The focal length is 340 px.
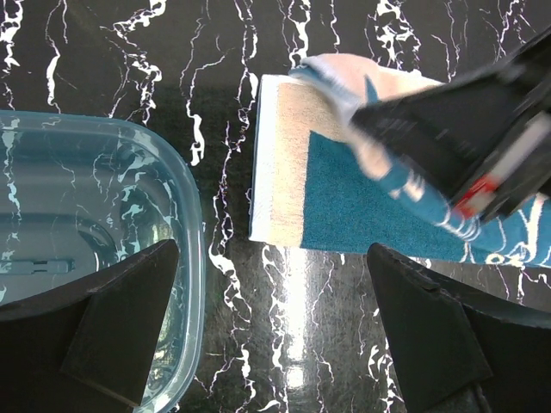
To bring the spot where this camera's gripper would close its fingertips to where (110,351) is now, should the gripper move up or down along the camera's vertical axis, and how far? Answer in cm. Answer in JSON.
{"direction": "down", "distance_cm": 2.0}

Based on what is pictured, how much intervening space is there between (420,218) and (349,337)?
15.0 cm

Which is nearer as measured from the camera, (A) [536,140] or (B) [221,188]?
(A) [536,140]

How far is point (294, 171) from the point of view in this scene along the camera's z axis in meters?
0.350

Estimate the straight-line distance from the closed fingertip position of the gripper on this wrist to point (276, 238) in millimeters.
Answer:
194

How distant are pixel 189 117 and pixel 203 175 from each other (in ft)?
0.199

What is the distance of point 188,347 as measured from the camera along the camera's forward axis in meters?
0.264

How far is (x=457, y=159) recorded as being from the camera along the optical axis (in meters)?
0.168

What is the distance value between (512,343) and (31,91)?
410mm

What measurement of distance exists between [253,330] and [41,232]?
0.756ft

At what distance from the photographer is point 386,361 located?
368mm

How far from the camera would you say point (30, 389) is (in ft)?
0.215

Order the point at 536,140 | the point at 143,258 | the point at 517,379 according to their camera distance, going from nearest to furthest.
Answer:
the point at 517,379 → the point at 143,258 → the point at 536,140

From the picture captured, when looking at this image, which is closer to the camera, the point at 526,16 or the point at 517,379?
the point at 517,379

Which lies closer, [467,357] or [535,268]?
[467,357]

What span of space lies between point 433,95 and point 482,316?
13.4 centimetres

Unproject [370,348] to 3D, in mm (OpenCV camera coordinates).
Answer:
(103, 152, 366)

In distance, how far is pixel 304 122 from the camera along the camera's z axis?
35.3 cm

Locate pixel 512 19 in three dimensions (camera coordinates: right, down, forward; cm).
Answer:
(27.8, -22.5, 39.2)

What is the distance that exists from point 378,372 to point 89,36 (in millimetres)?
463

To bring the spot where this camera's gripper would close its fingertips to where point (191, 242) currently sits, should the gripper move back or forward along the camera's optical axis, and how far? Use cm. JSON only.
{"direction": "forward", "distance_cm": 13.0}

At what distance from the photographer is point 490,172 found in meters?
0.153

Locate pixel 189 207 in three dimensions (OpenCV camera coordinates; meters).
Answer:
(-0.071, -0.002, 0.273)

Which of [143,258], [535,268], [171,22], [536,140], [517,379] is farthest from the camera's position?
[535,268]

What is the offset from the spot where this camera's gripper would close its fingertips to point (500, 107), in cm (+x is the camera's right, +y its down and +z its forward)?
(10.3, -6.6, 0.1)

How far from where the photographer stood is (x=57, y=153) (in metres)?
0.323

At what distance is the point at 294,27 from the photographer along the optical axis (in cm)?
35.8
